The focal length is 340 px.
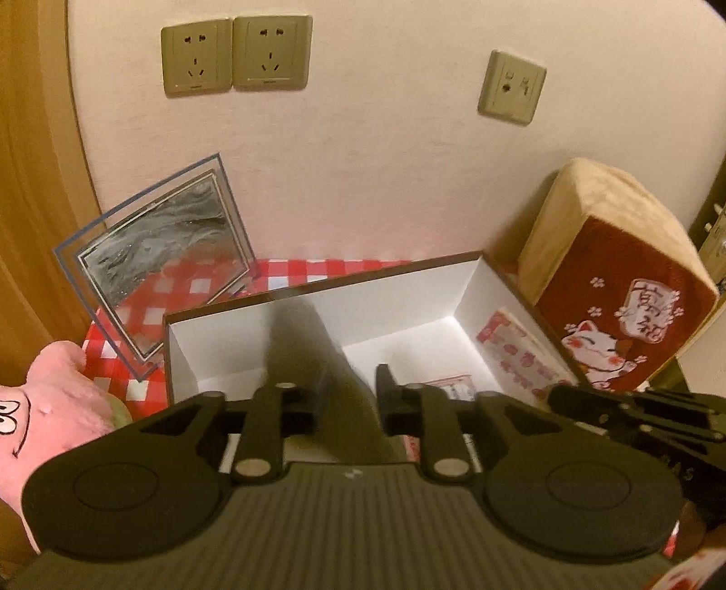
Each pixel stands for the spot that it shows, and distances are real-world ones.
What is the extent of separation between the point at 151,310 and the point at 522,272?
1.639 feet

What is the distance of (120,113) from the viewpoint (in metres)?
0.307

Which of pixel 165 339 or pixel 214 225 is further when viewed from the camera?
pixel 214 225

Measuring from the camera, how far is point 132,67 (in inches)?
10.66

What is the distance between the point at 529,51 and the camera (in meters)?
0.304

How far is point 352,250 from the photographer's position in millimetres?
511

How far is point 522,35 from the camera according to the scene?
0.290 m

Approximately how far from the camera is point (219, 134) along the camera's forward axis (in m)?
0.358

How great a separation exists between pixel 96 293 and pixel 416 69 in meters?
0.419

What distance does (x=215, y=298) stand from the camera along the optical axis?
0.396 meters

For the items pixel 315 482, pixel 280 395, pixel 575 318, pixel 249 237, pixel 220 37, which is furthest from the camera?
pixel 249 237

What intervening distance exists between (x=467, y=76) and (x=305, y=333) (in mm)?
357

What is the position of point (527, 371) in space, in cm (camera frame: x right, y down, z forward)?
(19.4, 9.2, 33.0)

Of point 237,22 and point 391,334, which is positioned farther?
point 391,334

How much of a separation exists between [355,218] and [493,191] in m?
0.212

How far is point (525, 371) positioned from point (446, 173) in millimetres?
276

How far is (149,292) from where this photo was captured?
31.6 cm

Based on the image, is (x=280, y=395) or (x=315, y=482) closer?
(x=315, y=482)

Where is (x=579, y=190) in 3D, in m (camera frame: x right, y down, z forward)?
(0.262, -0.112, 0.315)

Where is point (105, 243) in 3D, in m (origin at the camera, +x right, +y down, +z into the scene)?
(-0.238, -0.042, 0.261)

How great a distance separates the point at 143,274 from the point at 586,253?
46.1 cm

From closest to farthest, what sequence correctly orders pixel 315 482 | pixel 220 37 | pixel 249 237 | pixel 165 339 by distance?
pixel 315 482 < pixel 165 339 < pixel 220 37 < pixel 249 237

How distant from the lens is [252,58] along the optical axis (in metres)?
0.297
